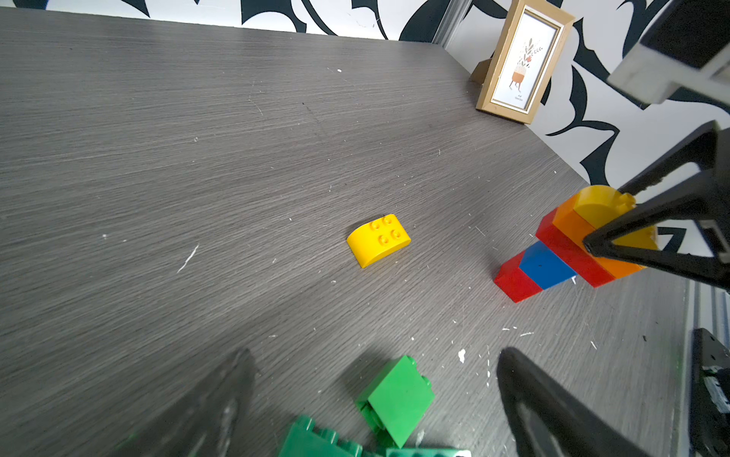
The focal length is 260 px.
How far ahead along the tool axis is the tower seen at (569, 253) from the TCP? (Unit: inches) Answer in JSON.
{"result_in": 4.8}

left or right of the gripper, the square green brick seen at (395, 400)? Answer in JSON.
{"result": "right"}

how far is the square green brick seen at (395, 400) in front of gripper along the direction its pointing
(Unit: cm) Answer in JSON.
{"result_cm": 3.5}

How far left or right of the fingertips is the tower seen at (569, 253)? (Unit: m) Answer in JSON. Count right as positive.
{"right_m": 0.171}

